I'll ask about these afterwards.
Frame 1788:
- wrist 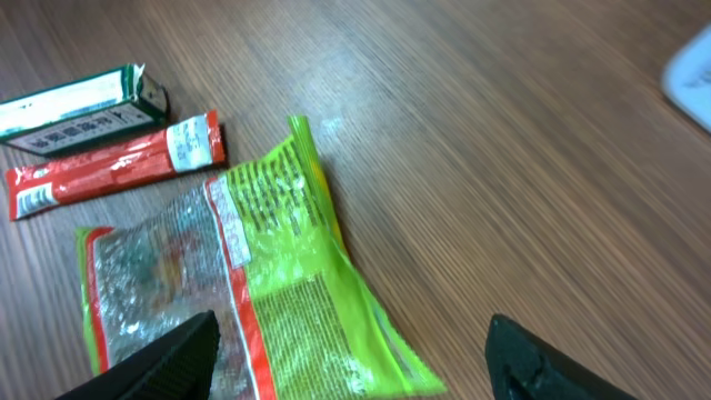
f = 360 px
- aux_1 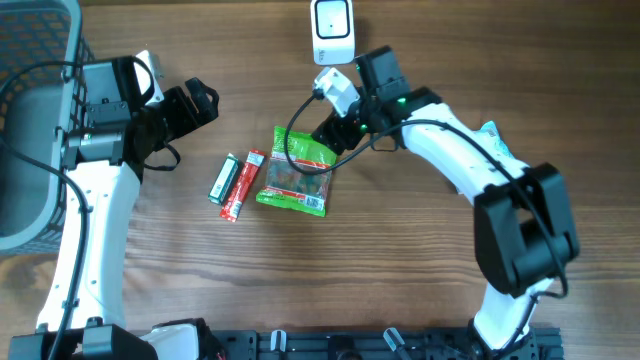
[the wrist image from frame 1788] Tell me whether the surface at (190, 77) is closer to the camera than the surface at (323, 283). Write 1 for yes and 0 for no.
0
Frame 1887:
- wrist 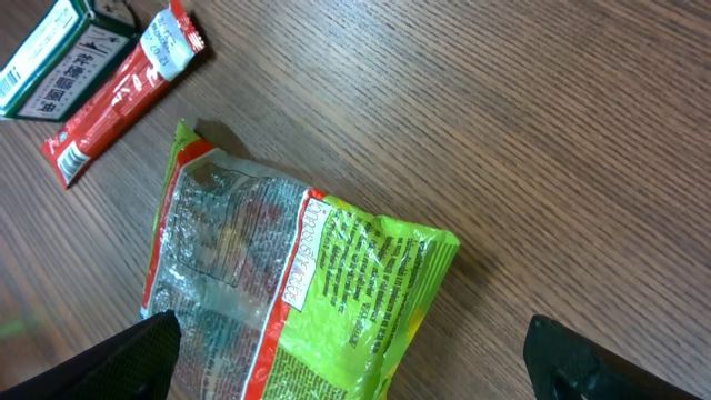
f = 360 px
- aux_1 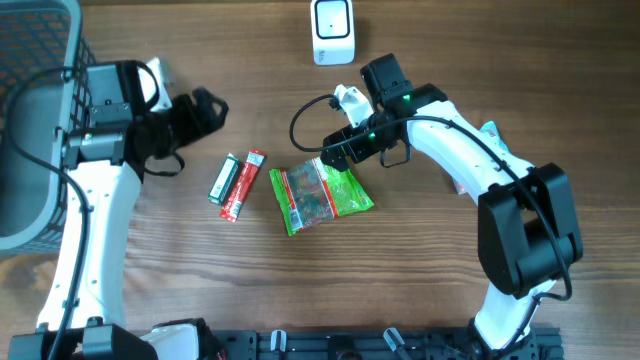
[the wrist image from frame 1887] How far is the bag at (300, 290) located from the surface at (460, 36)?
The 3D distance between the bag at (300, 290) and the surface at (460, 36) comes to 12.7 centimeters.
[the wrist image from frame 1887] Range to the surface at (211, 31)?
The distance from the camera to the surface at (211, 31) is 19.5 centimeters.
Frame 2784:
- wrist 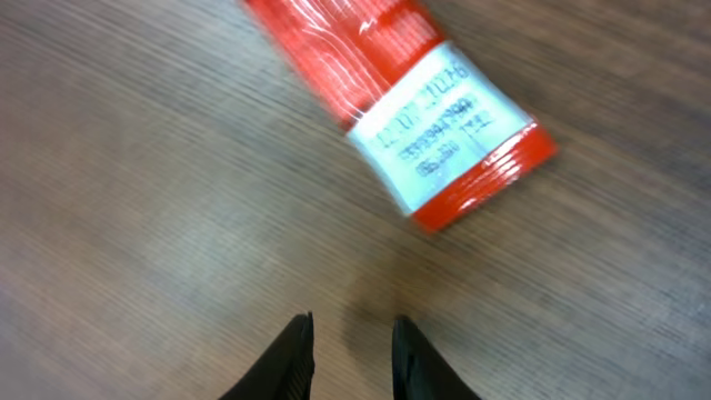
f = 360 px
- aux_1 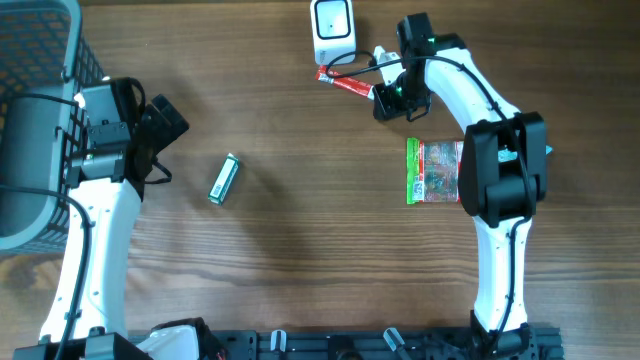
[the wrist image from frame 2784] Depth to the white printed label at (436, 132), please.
Measured from the camera, the white printed label at (436, 132) is 7.9 centimeters away.
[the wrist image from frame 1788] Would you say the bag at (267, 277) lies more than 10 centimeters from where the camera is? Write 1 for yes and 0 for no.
1
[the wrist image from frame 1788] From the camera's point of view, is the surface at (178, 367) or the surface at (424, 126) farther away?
Out of the surface at (424, 126) and the surface at (178, 367), the one further from the camera is the surface at (424, 126).
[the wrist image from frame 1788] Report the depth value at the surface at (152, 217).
The distance between the lens and the surface at (152, 217) is 20.1 centimeters.
